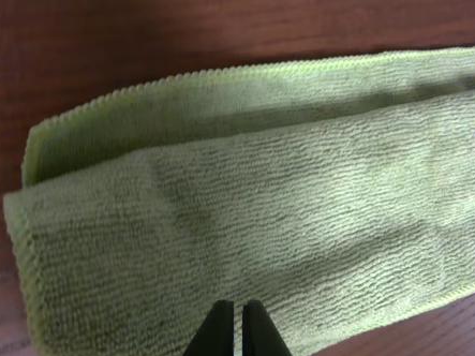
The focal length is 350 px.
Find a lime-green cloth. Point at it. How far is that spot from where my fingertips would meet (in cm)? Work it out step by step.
Where the fingertips would meet: pixel (231, 316), depth ~ 9.5 cm
Lime-green cloth: pixel (324, 188), depth ~ 12.9 cm
Ahead = object depth - fingertip depth = 12.9 - 9.5 = 3.4 cm
Right of the fingertips ~ 3.4 cm
Down from the fingertips ~ -3.6 cm
Total distance = sqrt(ahead**2 + right**2 + down**2) = sqrt(3.4**2 + 3.4**2 + (-3.6)**2) = 6.0 cm
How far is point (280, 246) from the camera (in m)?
0.121
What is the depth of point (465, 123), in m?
0.151
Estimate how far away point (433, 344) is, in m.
0.169
